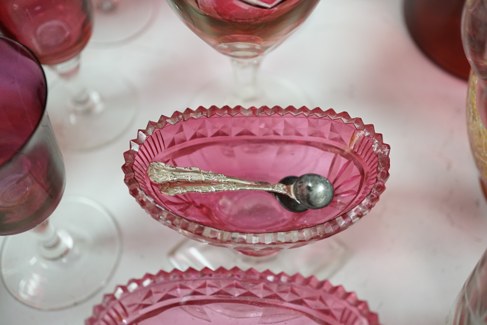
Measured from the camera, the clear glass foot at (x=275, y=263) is 25.7 cm away.
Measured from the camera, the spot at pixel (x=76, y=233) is 27.0 cm away.
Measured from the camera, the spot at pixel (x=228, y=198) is 24.0 cm away.
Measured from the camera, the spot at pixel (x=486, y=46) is 21.3 cm away.
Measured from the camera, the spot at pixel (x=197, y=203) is 23.1 cm away.
